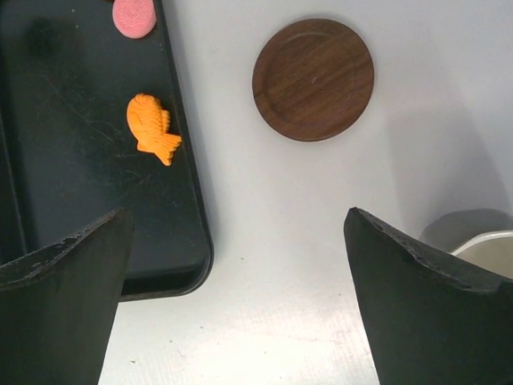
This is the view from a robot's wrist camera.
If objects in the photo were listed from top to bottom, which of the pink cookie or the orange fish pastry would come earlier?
the pink cookie
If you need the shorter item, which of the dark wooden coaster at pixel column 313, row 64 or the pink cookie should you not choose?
the dark wooden coaster
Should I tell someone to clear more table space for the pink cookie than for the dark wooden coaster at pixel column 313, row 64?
no
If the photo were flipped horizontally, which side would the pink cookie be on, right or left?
right
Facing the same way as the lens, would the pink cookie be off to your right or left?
left
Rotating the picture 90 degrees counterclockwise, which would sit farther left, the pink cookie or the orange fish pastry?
the pink cookie
